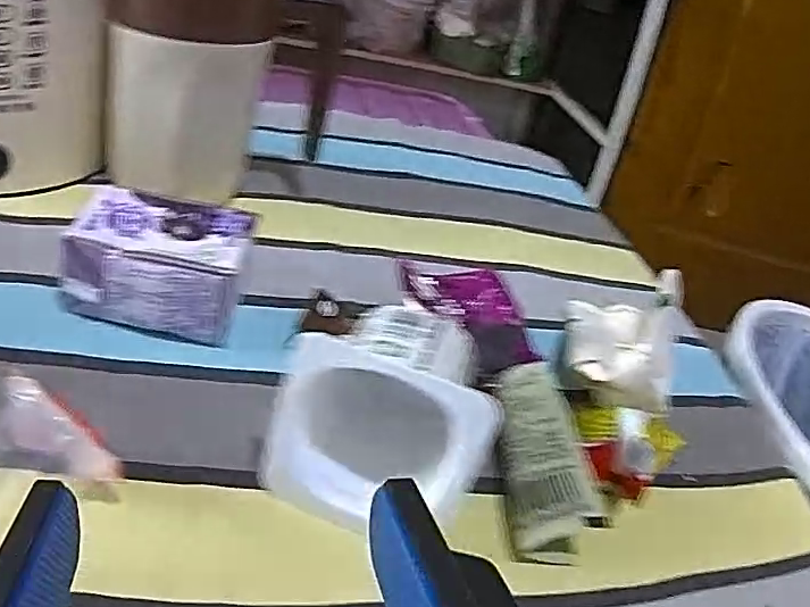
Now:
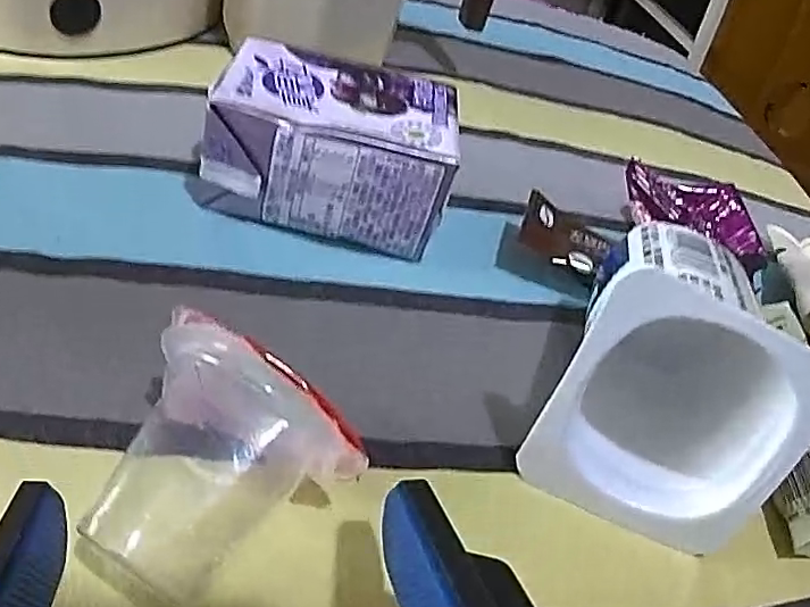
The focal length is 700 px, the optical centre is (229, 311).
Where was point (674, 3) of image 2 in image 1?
[591, 99]
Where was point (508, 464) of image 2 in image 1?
[255, 482]
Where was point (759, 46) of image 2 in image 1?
[677, 131]
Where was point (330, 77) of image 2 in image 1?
[157, 213]
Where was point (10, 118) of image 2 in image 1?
out of view
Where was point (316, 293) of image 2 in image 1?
[136, 370]
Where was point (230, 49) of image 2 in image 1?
[111, 187]
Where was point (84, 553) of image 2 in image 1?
out of view
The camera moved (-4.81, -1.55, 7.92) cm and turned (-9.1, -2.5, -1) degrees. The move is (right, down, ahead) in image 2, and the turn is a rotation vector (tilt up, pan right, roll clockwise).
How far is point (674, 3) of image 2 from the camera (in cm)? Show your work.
In image 1: (591, 99)
Lens distortion: too large to triangulate
Depth ≈ 96.7 cm
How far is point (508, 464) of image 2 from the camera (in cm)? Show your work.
In image 1: (255, 482)
Lens distortion: too large to triangulate
Depth ≈ 15.7 cm
